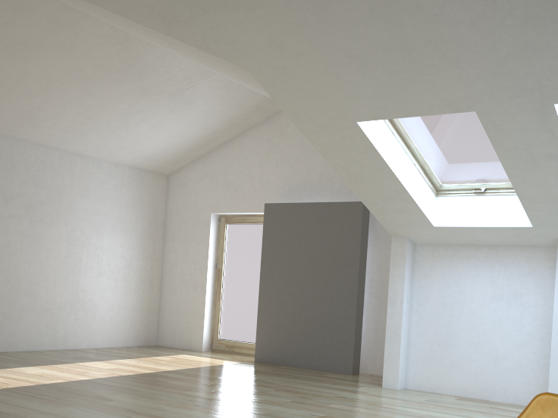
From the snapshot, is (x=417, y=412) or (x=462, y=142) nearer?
(x=417, y=412)

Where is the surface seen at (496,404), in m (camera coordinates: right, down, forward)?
(2.21, 1.98, 6.52)

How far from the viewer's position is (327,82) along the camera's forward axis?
17.7 feet

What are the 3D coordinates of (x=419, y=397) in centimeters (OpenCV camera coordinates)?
(145, 196, 673)

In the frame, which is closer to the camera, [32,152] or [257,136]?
[32,152]

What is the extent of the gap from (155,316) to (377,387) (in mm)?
4762

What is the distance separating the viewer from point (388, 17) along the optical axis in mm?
4570

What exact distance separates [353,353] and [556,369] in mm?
2825

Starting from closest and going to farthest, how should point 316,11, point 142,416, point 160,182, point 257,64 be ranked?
point 316,11 → point 142,416 → point 257,64 → point 160,182

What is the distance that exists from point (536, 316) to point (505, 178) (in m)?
1.46

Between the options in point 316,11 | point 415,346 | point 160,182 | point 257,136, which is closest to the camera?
point 316,11

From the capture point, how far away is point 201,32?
5.36 m

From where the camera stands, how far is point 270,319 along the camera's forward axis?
9310 millimetres

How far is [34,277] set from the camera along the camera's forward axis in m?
9.32

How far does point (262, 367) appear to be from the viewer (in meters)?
8.69

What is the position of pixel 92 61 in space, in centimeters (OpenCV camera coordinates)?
(-207, -162, 805)

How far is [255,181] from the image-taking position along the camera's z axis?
33.5 ft

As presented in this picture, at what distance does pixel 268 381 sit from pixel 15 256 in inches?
154

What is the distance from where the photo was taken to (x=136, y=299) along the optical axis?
10.7m

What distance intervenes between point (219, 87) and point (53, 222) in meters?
2.94

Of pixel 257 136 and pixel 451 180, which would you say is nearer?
pixel 451 180

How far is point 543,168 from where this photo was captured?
5.50m

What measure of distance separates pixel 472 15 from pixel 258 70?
185 centimetres
